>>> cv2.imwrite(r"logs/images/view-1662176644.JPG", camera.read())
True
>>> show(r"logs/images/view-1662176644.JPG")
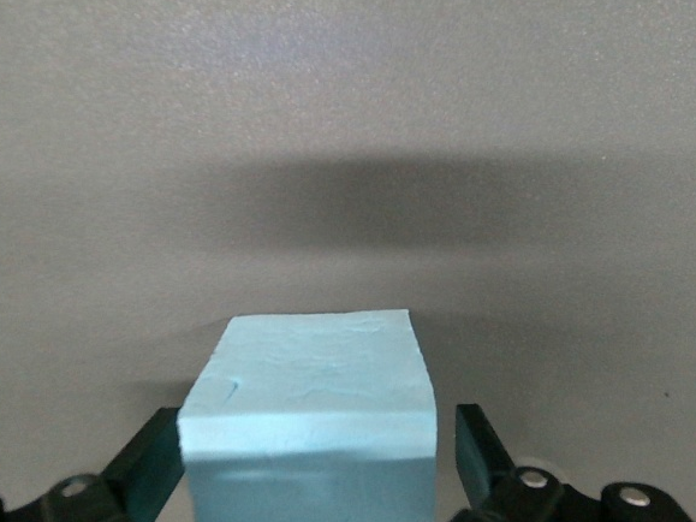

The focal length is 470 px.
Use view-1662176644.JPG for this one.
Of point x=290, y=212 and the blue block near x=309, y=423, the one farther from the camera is point x=290, y=212.
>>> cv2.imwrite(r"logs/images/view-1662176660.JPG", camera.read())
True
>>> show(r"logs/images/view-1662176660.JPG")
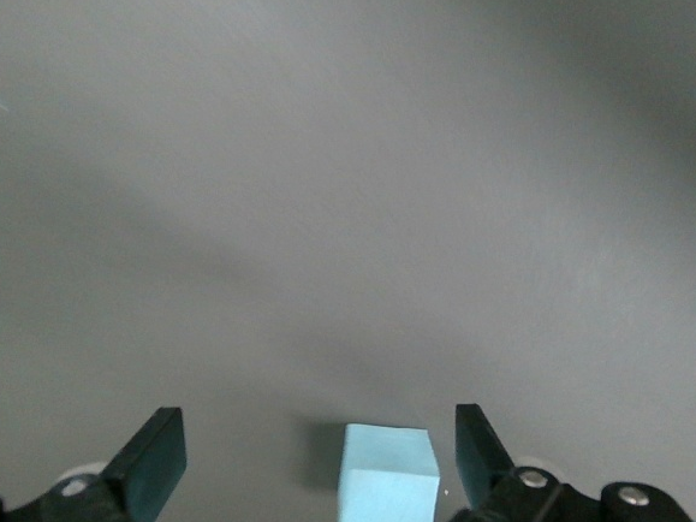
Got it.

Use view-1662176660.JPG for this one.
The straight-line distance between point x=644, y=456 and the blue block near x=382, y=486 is 218 mm.
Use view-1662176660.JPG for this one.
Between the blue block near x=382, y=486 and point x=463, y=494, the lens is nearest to the blue block near x=382, y=486.
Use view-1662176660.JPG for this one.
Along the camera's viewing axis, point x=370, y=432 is 338 mm out.
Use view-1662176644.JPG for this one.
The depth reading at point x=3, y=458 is 173 mm.
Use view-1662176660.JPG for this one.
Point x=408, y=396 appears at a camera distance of 345 mm.
